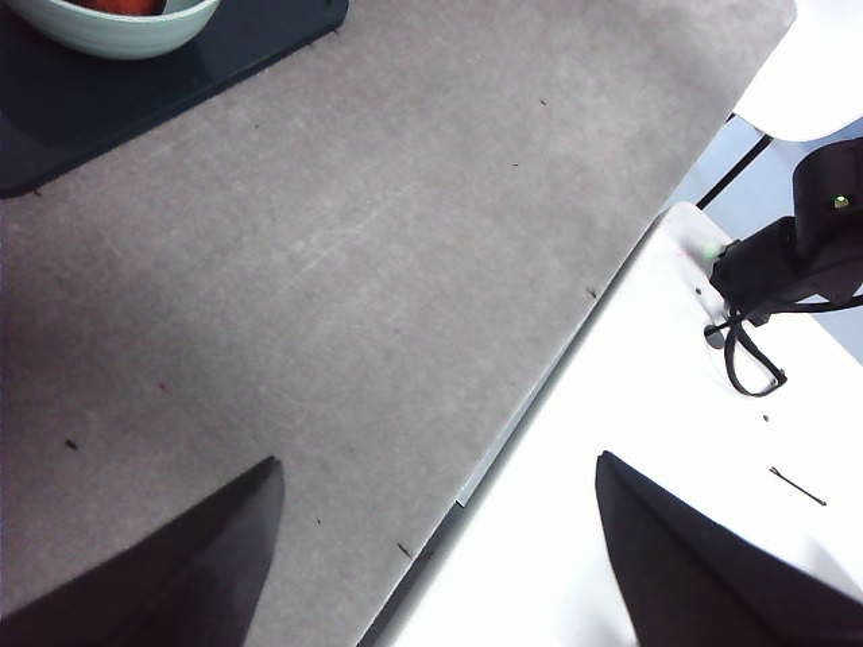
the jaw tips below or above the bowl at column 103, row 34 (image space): below
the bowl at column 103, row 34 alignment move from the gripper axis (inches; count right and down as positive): [-6.4, -3.9]
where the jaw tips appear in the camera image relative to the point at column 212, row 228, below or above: below
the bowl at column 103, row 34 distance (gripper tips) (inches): 11.3
